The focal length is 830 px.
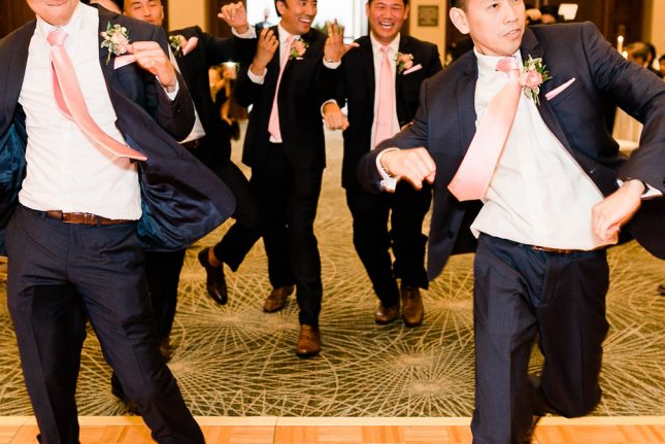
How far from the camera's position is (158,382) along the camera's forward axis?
2.57m

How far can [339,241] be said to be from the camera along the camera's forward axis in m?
6.22

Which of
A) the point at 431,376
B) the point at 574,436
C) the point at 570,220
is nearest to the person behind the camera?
the point at 570,220

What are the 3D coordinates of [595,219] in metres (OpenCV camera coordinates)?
(0.62, -0.01, 1.98)

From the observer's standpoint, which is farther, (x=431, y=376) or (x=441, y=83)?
(x=431, y=376)

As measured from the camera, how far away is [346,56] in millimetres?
4194

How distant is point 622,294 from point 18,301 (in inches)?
143

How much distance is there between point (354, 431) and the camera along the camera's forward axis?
126 inches

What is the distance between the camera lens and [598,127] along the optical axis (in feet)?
7.45

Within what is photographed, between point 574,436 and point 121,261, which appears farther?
point 574,436

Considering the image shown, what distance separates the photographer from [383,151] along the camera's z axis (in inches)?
91.3

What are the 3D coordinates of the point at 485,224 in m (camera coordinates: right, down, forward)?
(0.43, 0.01, 2.37)

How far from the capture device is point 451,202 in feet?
7.96

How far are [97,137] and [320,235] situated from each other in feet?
13.8

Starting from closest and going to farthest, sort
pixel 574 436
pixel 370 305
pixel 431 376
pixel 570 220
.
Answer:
pixel 570 220, pixel 574 436, pixel 431 376, pixel 370 305

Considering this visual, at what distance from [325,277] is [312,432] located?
2196mm

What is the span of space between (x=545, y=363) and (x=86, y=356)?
8.06ft

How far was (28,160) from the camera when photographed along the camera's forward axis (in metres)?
2.49

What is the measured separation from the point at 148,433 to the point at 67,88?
1511 mm

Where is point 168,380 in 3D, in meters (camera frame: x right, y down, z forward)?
(-0.51, 0.49, 2.62)

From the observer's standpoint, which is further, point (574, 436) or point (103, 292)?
point (574, 436)

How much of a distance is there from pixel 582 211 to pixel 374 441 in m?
1.32

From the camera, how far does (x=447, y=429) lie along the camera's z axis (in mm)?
3209
